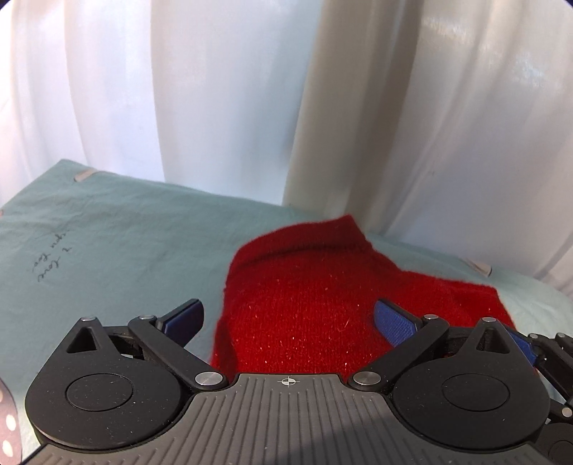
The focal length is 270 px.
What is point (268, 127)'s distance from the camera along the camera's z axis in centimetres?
30.2

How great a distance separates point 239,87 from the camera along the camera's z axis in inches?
10.71

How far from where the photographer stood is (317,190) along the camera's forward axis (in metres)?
0.341

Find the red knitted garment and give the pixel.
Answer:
(304, 308)

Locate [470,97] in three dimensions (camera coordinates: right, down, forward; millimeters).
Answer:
(205, -156, 218)

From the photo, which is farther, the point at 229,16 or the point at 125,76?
the point at 125,76

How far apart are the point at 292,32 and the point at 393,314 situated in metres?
0.270

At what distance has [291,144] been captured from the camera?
30.9 centimetres

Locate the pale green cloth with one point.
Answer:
(107, 250)

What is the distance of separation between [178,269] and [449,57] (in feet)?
1.181

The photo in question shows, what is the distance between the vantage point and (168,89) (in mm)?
285

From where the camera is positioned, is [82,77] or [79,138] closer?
[82,77]

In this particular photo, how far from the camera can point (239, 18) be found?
213mm

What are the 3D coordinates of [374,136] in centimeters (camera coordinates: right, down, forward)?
(10.2, -11.7, 28.8)

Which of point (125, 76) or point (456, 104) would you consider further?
point (125, 76)

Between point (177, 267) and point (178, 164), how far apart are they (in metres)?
0.184

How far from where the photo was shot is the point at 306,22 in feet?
0.676

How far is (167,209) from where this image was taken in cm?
31.2

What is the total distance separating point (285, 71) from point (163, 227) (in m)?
0.222
